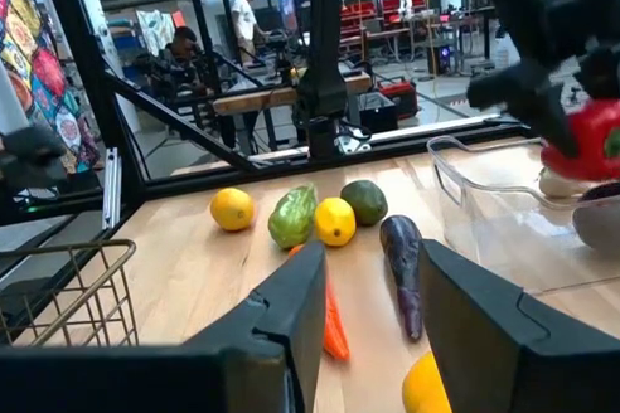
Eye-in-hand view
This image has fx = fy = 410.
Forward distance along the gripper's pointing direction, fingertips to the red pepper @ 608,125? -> 27.5 centimetres
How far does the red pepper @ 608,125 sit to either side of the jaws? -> Right: 24.6 centimetres
